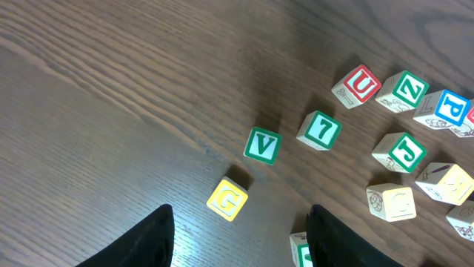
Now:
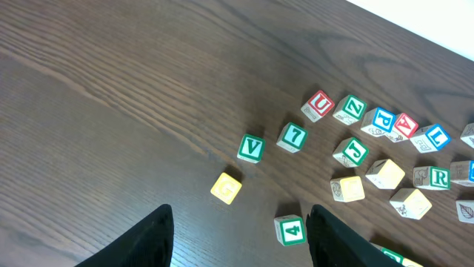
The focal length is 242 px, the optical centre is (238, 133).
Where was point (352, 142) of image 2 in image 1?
[404, 139]
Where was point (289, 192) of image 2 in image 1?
[311, 201]
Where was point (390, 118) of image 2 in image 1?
[462, 105]
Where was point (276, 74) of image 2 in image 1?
[299, 41]
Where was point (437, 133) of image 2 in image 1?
out of view
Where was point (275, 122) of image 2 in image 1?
[296, 107]
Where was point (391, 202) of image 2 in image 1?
[449, 219]
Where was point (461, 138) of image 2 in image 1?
out of view
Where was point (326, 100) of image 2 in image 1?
[370, 79]
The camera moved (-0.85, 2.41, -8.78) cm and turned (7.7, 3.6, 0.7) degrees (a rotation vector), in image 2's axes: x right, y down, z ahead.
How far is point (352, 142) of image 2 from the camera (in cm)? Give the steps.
Match in image 1: (404, 139)
Lens distortion: small
Corrected for the turn = (404, 139) rotated by (-7.7, -3.6, -0.7) degrees = (385, 169)
Disparity in x = 385 − 352 = 33 px
Pixels from centre = 385 − 238 = 147 px
Depth = (focal length × move right − pixels from centre × move ahead) ÷ disparity = (242 × (-0.85) − 147 × (-8.78)) ÷ 33 = (-205.7 − (-1290.66)) ÷ 33 = 1084.96 ÷ 33 = 32.9 cm
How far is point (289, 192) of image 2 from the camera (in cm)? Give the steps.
Match in image 1: (311, 201)
Lens distortion: small
Corrected for the turn = (311, 201) rotated by (-7.7, -3.6, -0.7) degrees = (299, 235)
Disparity in y = 235 − 192 = 43 px
Pixels from centre = 235 − 133 = 102 px
Depth = (focal length × move down − pixels from centre × move ahead) ÷ disparity = (242 × 2.41 − 102 × (-8.78)) ÷ 43 = (583.22 − (-895.56)) ÷ 43 = 1478.78 ÷ 43 = 34.4 cm
